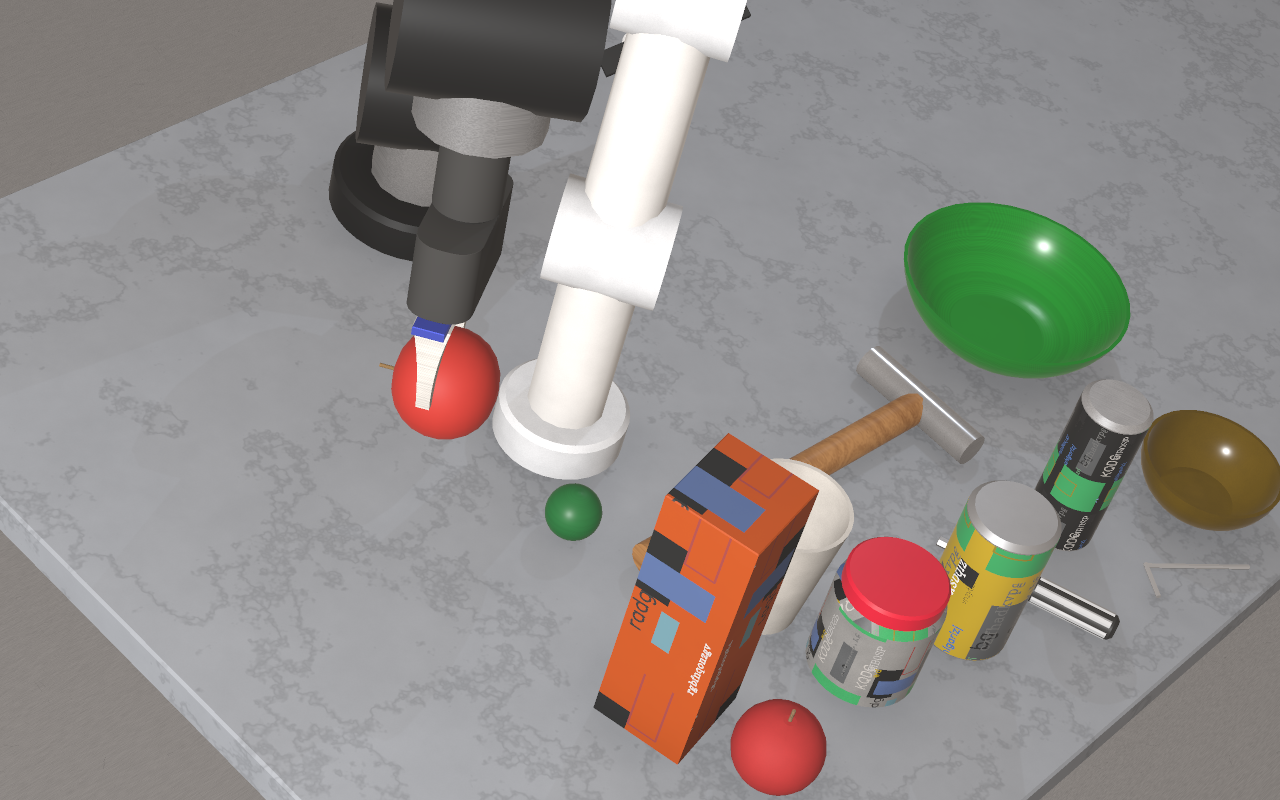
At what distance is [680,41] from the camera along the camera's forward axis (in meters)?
1.57

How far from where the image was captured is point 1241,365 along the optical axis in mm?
2025

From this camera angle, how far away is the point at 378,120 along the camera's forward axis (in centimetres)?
181.0

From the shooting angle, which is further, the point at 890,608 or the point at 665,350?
the point at 665,350

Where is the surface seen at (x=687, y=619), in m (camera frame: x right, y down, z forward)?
(0.029, 0.135, 1.532)

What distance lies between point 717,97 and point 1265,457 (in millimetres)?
556

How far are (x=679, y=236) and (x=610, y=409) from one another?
25.2 cm

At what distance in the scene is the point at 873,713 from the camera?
5.508ft

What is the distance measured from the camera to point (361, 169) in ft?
6.23

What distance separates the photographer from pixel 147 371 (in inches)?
68.93

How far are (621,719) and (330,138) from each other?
59.2 cm

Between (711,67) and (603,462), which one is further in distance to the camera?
(711,67)

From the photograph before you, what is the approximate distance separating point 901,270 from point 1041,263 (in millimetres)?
114

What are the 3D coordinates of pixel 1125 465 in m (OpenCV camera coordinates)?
(0.344, 0.046, 1.766)

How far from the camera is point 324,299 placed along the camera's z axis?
184.1 centimetres

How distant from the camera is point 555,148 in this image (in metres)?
2.02

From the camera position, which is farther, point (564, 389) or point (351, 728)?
point (564, 389)
